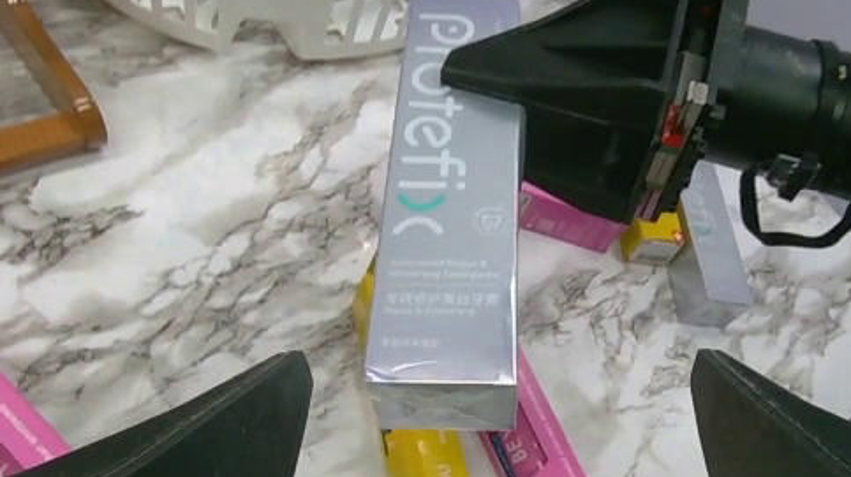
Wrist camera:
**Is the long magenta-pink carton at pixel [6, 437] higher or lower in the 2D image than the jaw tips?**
lower

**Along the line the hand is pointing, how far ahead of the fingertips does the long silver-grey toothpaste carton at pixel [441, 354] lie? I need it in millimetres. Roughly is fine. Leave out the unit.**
27

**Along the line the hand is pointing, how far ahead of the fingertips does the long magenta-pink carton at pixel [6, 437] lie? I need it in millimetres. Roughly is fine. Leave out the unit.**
56

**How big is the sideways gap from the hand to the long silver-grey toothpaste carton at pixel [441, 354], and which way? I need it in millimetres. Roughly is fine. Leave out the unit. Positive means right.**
-17

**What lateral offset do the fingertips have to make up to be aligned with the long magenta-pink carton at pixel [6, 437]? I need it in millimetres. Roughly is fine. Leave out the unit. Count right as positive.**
-218

